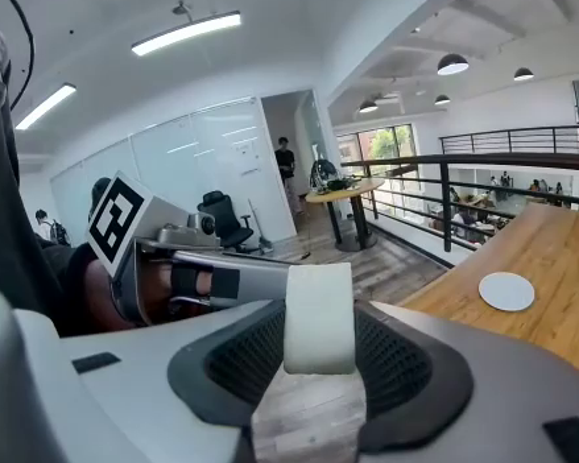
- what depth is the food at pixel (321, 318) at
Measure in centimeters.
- approximately 10 cm
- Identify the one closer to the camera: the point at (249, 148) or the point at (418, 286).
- the point at (418, 286)
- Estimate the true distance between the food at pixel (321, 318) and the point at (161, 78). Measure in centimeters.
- approximately 374 cm
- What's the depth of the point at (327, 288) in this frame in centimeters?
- approximately 11 cm
